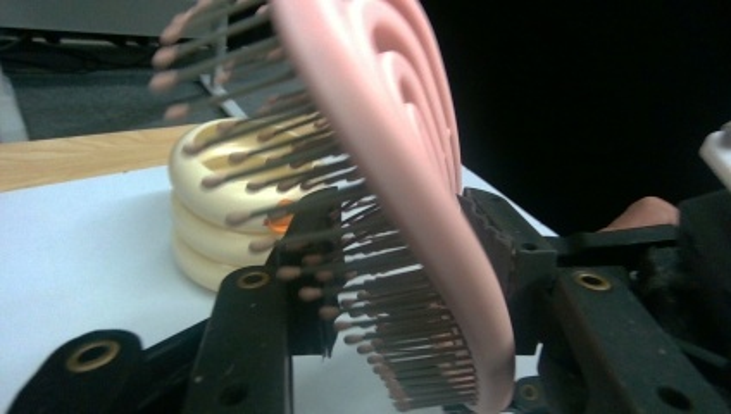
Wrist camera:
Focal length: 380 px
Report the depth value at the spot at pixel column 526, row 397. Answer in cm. 12.6
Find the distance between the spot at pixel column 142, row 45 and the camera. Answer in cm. 184.8
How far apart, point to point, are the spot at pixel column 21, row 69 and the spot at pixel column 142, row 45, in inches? 21.0
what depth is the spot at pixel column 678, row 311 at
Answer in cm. 12.2
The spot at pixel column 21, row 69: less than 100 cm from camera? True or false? False
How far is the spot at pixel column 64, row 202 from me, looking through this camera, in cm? 29.2
